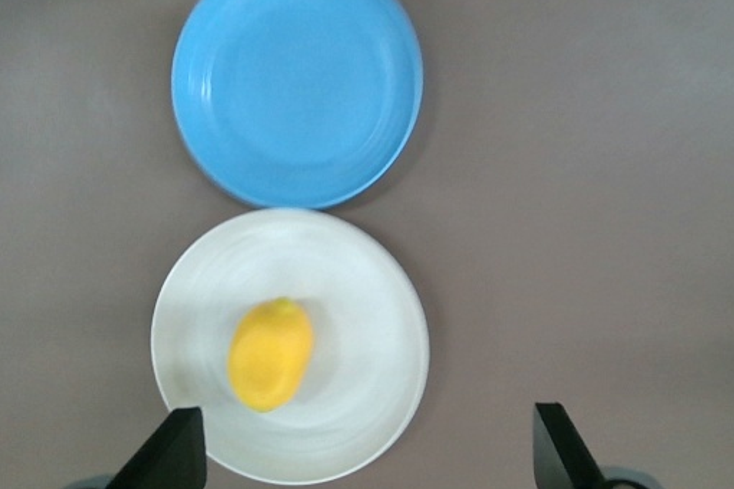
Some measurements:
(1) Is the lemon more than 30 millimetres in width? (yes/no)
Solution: Yes.
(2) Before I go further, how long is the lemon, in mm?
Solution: 85 millimetres.
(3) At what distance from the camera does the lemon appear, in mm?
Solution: 410 millimetres.
